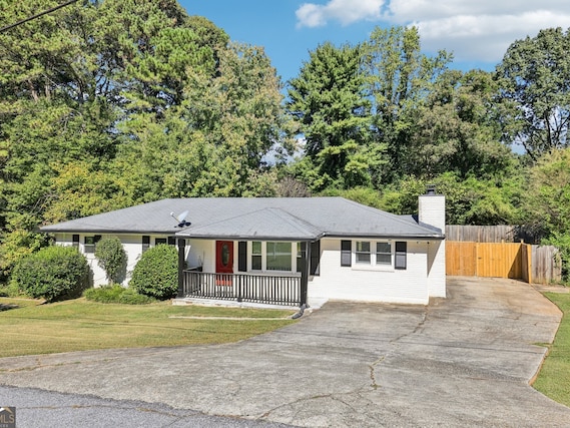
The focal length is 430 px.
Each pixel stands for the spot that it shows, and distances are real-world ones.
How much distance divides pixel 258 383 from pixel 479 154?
29568 millimetres

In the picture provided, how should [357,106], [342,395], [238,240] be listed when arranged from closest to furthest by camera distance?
[342,395] → [238,240] → [357,106]

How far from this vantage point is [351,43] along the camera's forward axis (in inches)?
1380

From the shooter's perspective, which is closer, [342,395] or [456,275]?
[342,395]

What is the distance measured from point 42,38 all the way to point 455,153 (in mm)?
30238

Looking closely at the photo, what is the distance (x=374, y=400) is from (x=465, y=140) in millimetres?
28955

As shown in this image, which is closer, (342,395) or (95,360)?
(342,395)

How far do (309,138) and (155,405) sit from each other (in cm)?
3103

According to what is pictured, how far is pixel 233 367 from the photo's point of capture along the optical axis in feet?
24.9

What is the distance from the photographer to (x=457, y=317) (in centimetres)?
1335

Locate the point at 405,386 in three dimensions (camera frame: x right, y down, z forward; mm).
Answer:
(1894, 2719, 6786)

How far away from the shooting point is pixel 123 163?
28.3 metres

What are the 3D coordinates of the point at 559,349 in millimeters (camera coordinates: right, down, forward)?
(6208, 3061, 9837)

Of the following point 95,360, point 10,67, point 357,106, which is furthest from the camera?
point 357,106

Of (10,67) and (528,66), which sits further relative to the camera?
(528,66)

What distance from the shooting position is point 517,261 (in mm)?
21921

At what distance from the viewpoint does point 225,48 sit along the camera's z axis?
115 feet

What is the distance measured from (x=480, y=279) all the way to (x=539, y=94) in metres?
23.4

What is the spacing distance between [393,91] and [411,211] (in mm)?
13992

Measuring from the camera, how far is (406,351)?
9.44 m

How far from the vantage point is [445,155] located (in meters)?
31.7

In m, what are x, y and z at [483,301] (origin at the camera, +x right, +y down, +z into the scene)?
(7.31, 3.22, 15.96)

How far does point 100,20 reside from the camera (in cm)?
3210
